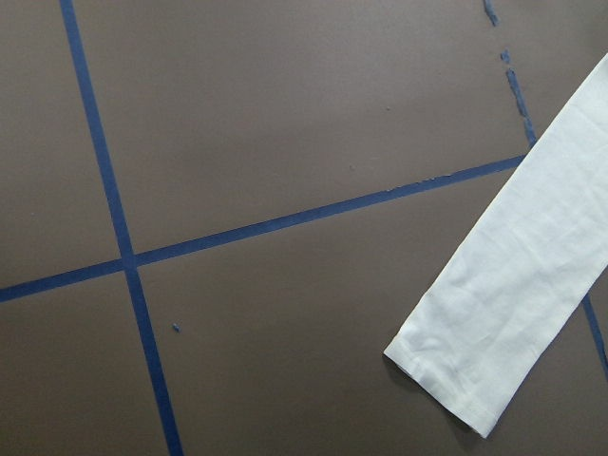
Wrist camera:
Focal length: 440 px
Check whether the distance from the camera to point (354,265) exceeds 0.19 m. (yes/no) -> Yes
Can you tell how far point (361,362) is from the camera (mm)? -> 382 mm
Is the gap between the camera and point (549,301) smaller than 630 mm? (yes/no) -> Yes
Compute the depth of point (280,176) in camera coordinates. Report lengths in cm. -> 39 cm
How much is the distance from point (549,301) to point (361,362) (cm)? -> 19 cm
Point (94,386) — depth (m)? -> 0.34 m
